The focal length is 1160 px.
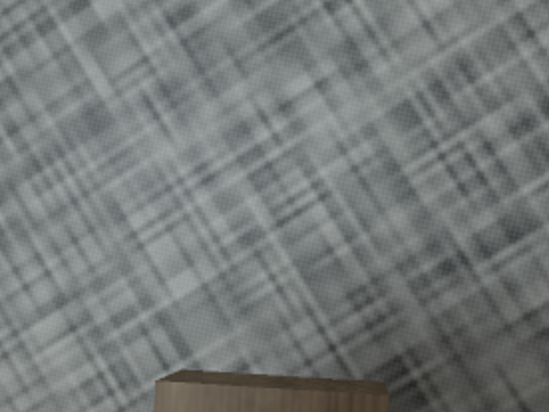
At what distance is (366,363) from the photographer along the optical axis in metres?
0.135

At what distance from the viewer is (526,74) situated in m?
0.136

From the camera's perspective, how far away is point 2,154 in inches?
5.51

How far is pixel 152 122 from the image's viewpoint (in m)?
0.139
